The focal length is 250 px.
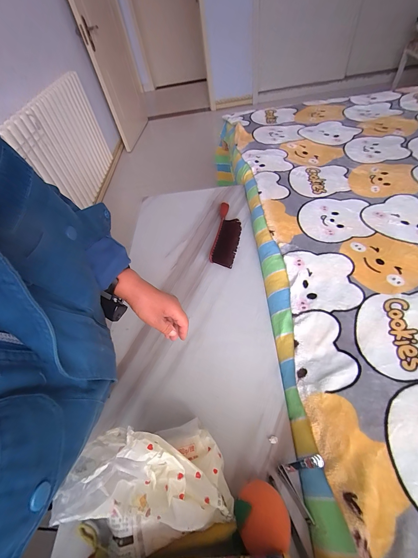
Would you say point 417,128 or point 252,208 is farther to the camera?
point 417,128

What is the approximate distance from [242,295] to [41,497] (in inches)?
20.83

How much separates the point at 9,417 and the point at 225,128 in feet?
4.567

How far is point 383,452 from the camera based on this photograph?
375 millimetres

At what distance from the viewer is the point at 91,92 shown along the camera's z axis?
2.229 m

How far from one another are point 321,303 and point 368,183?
529mm

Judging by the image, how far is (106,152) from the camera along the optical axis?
2.195 meters

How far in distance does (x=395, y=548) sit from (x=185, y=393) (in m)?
0.361

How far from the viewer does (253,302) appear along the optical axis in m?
0.623

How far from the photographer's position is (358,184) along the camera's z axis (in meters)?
0.825

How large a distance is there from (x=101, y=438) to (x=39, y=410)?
249 mm

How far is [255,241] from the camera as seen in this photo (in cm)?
74.9

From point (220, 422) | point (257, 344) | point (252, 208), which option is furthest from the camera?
point (252, 208)

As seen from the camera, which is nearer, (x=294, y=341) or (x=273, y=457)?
(x=273, y=457)

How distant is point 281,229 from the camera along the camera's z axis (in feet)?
2.317

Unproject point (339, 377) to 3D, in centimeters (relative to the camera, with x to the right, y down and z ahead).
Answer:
(23.3, 17.6, 44.8)

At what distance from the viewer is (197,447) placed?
0.406 m

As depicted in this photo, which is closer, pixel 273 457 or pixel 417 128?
pixel 273 457

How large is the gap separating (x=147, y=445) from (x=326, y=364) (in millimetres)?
339

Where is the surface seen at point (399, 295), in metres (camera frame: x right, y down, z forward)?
(0.420, 0.035, 0.555)

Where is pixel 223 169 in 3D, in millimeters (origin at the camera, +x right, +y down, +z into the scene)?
(92, -672, 1550)

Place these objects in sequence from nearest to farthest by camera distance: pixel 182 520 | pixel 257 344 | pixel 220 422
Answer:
1. pixel 182 520
2. pixel 220 422
3. pixel 257 344

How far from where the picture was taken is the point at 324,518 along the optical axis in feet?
1.166
